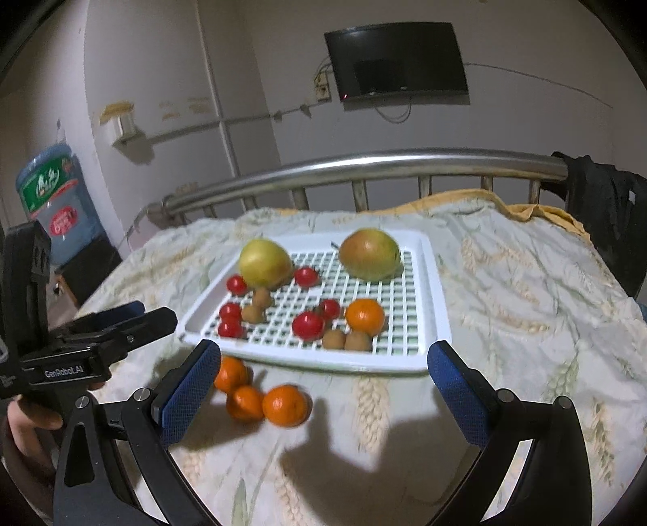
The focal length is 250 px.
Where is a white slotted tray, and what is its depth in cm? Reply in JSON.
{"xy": [412, 300], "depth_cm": 28.5}
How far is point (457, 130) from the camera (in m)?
1.136
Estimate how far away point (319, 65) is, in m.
1.117
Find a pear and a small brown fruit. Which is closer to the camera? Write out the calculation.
Pear: pixel (369, 254), depth: about 29.7 cm
Small brown fruit: pixel (358, 340), depth: about 22.3 cm
Compare the depths: 22.3 < 29.7
Closer: small brown fruit
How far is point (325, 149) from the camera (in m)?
1.454
